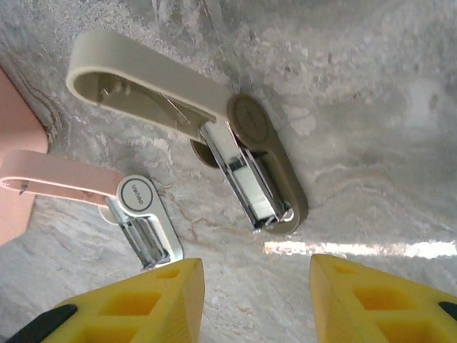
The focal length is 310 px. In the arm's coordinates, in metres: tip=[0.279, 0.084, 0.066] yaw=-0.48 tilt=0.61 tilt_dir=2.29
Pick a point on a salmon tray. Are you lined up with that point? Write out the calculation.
Salmon tray: pixel (16, 121)
Going straight down, the gripper lands at: (322, 208)
Gap right in the image ~ -0.257 m
Gap up in the image ~ 0.028 m
Image right, in the arm's axes = (cos(yaw), sin(yaw)) = (cos(-0.48), sin(-0.48)) = (0.887, -0.462)
Image up, in the arm's axes = (-sin(yaw), cos(yaw)) = (0.462, 0.887)
Move = gap right * image right + gap up * image up = -0.257 * (0.887, -0.462) + 0.028 * (0.462, 0.887) = (-0.215, 0.144) m
Target = tip + move = (0.279, 0.084) + (-0.215, 0.144) = (0.064, 0.228) m
Distance to move = sqrt((-0.215)**2 + 0.144**2) = 0.259 m
Lined up (within 0.02 m)? 0.259 >= 0.02, so no
